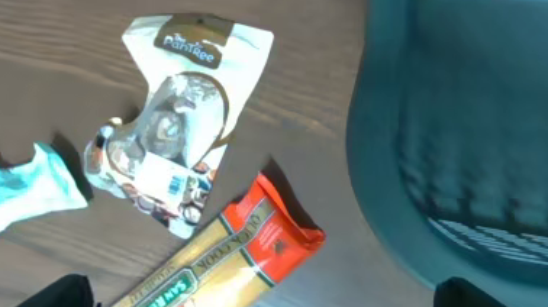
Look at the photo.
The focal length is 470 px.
In terms of horizontal position, does the crumpled white-brown pouch at (x=181, y=104) sit left of the gripper? Return JSON.
Answer: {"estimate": true}
Give the sideways direction in the photo in which the long yellow pkt at (x=216, y=294) must be moved to align with the gripper. Return JSON.
Answer: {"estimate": "right"}
Starting at the long yellow pkt at (x=216, y=294) in the picture, would you move down or up to reach the crumpled white-brown pouch at (x=181, y=104)? Return JSON.
Answer: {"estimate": "up"}
